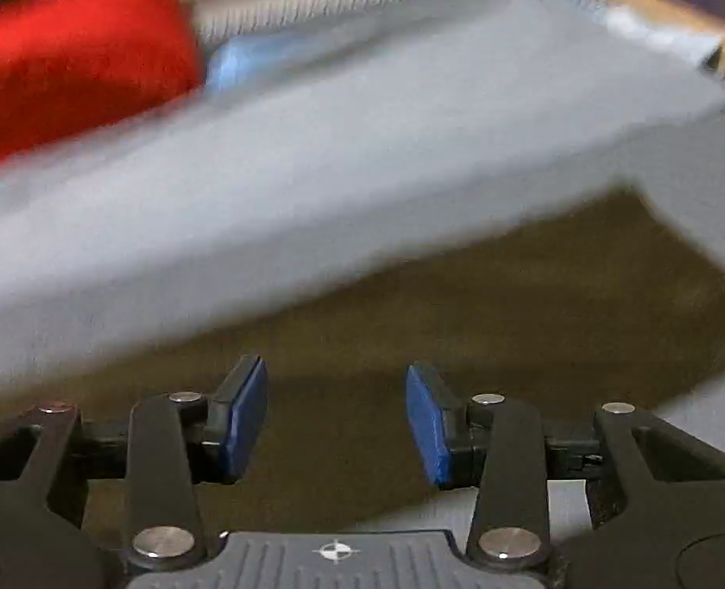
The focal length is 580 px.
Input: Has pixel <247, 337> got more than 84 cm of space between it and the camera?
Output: No
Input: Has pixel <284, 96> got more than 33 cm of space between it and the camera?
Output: Yes
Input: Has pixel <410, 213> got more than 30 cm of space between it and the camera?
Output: Yes
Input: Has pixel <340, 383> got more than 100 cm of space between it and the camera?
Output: No
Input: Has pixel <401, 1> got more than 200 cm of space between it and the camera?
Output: No
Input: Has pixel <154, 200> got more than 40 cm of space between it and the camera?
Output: Yes
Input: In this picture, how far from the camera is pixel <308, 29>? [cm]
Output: Around 104.8 cm
